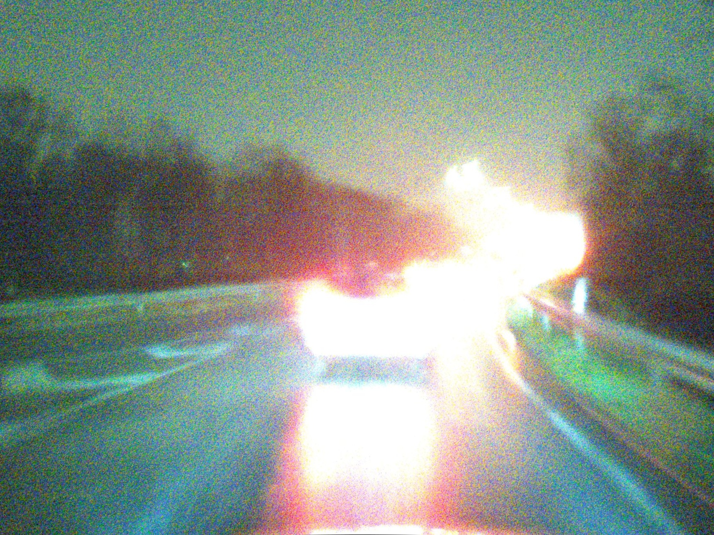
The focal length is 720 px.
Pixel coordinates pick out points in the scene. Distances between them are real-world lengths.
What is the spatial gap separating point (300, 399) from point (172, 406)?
1463 millimetres

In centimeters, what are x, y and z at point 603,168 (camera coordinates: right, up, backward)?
(1975, 757, -5766)

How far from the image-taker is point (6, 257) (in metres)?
46.3

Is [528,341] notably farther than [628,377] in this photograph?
Yes

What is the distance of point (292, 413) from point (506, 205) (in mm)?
54283

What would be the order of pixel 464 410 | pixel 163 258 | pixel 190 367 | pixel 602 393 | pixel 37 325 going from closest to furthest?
pixel 464 410, pixel 602 393, pixel 190 367, pixel 37 325, pixel 163 258

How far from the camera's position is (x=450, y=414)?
7374 mm

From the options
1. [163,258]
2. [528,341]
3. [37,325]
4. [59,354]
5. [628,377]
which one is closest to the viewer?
[628,377]

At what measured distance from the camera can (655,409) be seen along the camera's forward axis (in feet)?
23.9

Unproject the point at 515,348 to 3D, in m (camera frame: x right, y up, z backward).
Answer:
(2.92, -1.43, -13.35)

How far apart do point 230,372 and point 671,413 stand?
19.7 feet

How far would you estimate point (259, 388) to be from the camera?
906cm

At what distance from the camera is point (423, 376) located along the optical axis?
987 centimetres

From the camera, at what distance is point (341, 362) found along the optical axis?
9765mm

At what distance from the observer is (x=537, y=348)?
12.8 m

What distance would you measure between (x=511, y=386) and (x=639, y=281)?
1613cm

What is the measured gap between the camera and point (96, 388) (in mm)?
9321

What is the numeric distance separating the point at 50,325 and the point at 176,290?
648 centimetres

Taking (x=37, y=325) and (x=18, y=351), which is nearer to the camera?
(x=18, y=351)

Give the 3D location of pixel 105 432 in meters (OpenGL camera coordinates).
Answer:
(-2.32, -1.45, -6.65)

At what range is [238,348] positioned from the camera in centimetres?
1360

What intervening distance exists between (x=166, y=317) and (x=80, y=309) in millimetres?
3334

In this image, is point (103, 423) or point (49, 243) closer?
point (103, 423)
